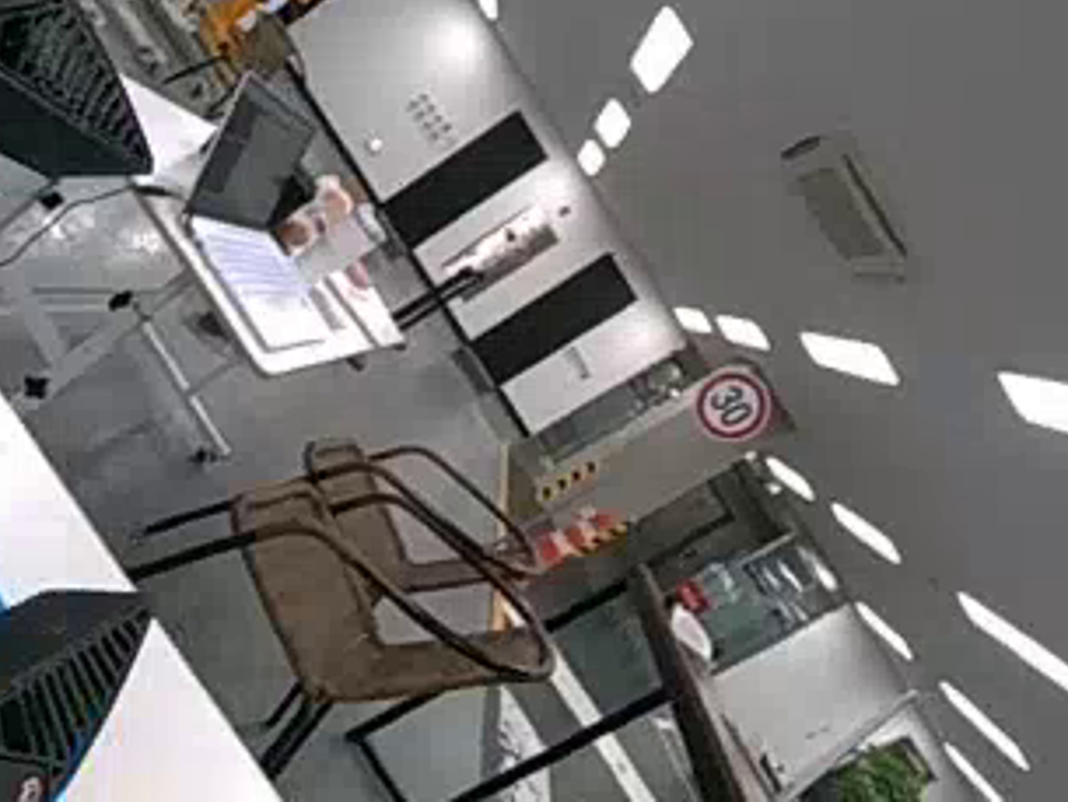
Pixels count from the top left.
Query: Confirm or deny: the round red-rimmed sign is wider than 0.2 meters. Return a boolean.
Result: true
